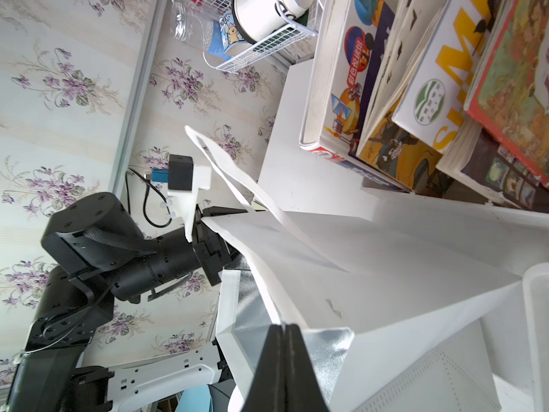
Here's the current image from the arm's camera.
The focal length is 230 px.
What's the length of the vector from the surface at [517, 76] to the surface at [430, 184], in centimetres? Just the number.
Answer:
16.1
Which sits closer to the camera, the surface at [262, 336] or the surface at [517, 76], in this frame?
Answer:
surface at [517, 76]
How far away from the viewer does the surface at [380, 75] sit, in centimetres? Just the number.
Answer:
21.0
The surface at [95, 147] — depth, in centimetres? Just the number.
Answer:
57.5
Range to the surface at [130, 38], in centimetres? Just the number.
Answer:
56.2
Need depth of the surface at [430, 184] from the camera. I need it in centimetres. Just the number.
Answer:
31.6
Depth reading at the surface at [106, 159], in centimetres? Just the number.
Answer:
59.1
